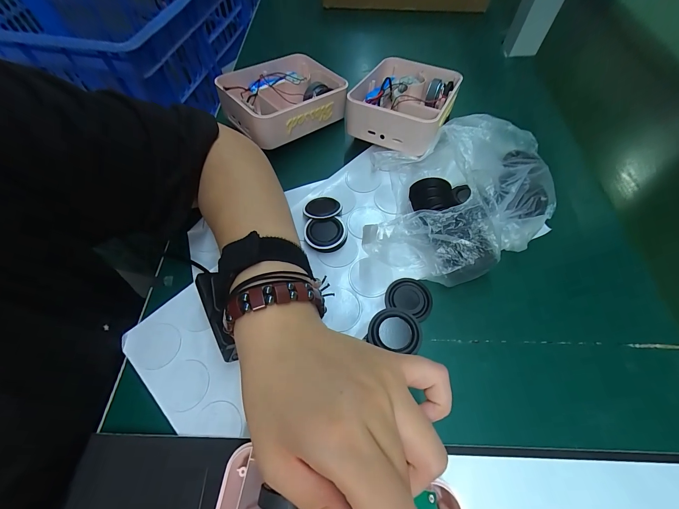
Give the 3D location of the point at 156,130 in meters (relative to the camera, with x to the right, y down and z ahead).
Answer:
(-0.136, -0.093, 0.219)

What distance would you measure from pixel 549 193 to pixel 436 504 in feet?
0.85

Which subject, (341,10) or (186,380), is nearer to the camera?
(186,380)

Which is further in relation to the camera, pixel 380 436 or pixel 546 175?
pixel 546 175

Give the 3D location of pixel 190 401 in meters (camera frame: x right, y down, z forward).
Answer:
(-0.111, 0.110, 0.220)

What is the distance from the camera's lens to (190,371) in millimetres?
231

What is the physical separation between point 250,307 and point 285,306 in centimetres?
2.0

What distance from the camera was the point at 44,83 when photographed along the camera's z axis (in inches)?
6.81

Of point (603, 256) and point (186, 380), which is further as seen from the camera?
point (603, 256)

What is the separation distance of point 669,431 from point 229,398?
0.30 meters

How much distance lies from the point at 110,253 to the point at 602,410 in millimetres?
395

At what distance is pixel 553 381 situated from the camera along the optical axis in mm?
216

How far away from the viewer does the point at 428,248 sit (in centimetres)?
22.4

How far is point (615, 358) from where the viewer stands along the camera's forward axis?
0.22 meters

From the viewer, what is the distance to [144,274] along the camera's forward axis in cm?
26.7

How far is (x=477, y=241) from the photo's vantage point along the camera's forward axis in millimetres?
228

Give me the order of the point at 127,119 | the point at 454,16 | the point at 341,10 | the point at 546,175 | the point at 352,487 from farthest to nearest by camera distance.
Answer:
the point at 341,10 > the point at 454,16 > the point at 546,175 > the point at 127,119 > the point at 352,487

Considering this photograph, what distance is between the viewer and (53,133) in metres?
0.19

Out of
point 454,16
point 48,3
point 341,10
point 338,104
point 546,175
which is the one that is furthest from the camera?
point 48,3

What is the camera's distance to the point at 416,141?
292 mm

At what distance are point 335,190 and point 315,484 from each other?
0.806ft

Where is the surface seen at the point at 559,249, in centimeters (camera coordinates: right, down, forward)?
(26.1, -0.6, 34.7)

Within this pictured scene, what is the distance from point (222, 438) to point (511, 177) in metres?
0.32
